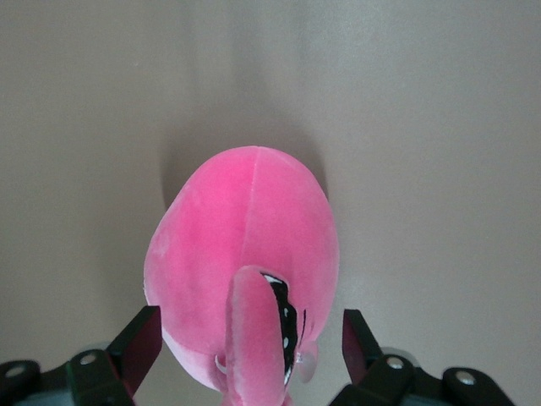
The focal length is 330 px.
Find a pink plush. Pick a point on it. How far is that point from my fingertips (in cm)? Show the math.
Where the fingertips would meet: pixel (252, 330), depth ≈ 16.4 cm
Pink plush: pixel (267, 287), depth ≈ 15.1 cm
Ahead = object depth − fingertip depth = 15.1 − 16.4 = -1.3 cm
Right of the fingertips ≈ 0.8 cm
Down from the fingertips ≈ -2.5 cm
Total distance = √(ahead² + right² + down²) = √((-1.3)² + 0.8² + (-2.5)²) = 2.9 cm
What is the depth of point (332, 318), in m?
0.34
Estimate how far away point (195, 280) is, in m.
0.19
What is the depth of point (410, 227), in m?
0.30
